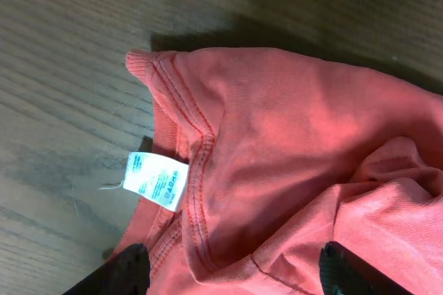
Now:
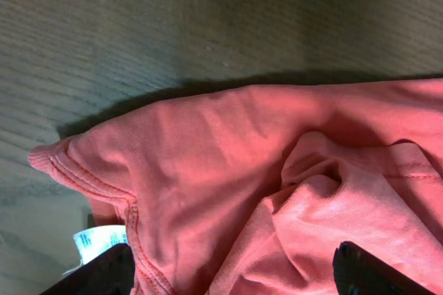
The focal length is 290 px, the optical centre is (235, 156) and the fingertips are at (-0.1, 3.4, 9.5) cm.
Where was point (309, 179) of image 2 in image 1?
[400, 179]
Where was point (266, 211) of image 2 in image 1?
[333, 197]
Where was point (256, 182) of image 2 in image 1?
[327, 166]
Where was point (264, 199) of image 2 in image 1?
[335, 185]
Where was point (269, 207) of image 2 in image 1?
[337, 195]
